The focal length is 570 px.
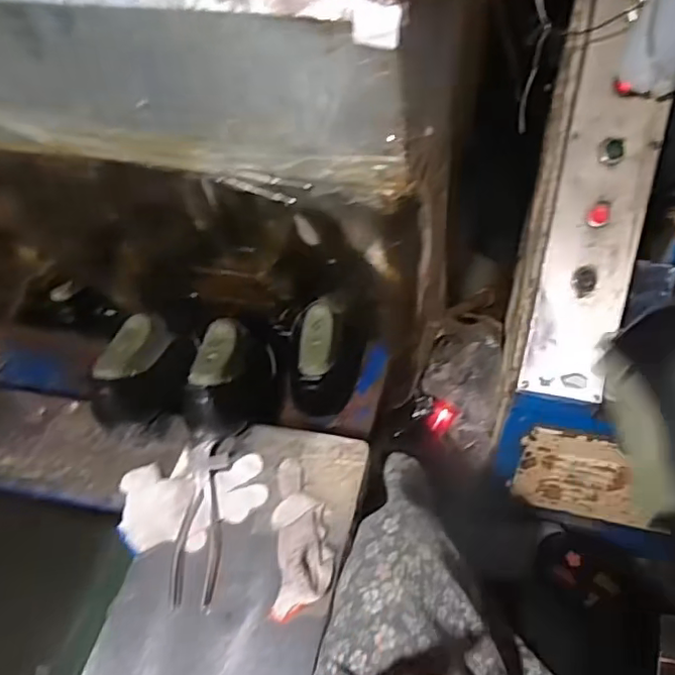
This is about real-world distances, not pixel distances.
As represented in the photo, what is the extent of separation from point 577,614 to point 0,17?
132.1cm

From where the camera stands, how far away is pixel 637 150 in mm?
806

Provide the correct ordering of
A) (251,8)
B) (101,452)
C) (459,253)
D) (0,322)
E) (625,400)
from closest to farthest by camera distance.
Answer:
(625,400), (251,8), (101,452), (0,322), (459,253)

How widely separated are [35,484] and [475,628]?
1.757 feet

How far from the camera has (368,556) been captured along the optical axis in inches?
21.29

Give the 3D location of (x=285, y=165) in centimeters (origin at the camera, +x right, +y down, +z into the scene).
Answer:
(-4.4, -15.2, 55.3)

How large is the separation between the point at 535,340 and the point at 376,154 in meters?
0.453

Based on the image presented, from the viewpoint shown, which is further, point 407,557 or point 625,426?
point 407,557

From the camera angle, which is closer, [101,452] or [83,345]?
[101,452]

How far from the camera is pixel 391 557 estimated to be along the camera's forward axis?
535 millimetres

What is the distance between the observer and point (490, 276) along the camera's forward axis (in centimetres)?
148.0

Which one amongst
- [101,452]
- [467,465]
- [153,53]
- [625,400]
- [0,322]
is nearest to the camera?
[625,400]

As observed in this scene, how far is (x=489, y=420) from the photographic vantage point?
1.012m

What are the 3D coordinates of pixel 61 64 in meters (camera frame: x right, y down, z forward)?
(-0.222, -0.218, 0.527)

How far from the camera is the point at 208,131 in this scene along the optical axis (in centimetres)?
54.9

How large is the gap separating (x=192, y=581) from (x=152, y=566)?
44 millimetres

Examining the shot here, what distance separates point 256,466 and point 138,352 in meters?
0.203

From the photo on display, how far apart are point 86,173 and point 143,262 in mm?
270

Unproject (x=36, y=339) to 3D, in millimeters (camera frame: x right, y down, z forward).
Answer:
(-471, 12, 965)

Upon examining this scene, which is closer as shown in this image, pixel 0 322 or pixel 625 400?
pixel 625 400

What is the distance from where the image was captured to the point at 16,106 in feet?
1.907

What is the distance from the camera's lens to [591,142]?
81.9cm

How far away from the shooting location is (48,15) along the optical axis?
1.605ft
